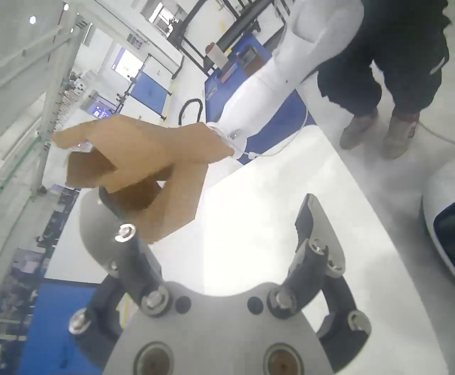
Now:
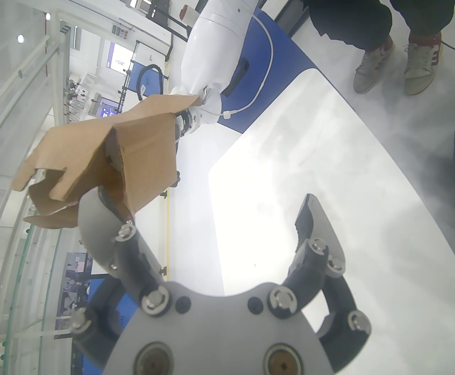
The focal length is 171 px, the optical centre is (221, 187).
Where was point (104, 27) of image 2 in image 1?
[120, 33]
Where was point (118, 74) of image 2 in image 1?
[121, 78]
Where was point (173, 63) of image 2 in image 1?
[179, 83]
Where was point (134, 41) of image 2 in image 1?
[146, 53]
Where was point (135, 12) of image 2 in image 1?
[152, 28]
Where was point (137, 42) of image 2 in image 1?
[149, 54]
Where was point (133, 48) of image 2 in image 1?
[144, 60]
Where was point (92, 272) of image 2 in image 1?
[46, 275]
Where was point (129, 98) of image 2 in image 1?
[128, 104]
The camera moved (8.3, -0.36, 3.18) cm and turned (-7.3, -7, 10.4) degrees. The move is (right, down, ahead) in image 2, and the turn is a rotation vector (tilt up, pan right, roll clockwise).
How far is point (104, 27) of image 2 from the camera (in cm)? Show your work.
In image 1: (120, 33)
Lens distortion: too large to triangulate
Depth by eye ~ 441.6 cm
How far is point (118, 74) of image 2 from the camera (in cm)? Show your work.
In image 1: (121, 78)
Lens distortion: too large to triangulate
Depth by eye ~ 536.0 cm
